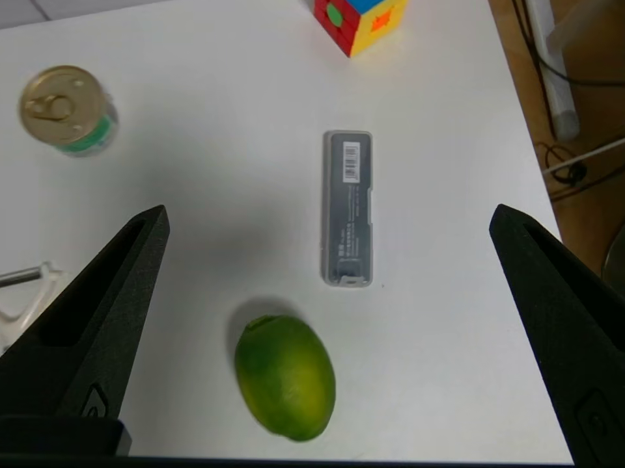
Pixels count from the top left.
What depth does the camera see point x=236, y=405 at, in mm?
About 322 mm.

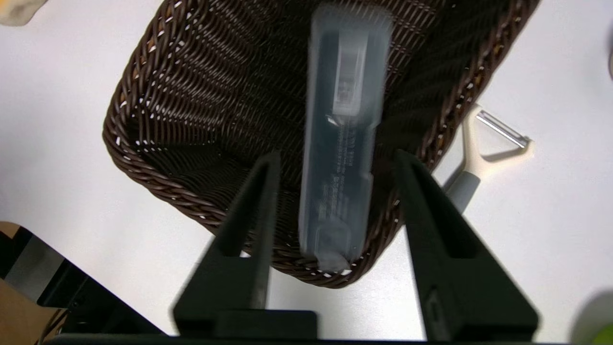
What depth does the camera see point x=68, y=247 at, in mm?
About 309 mm.

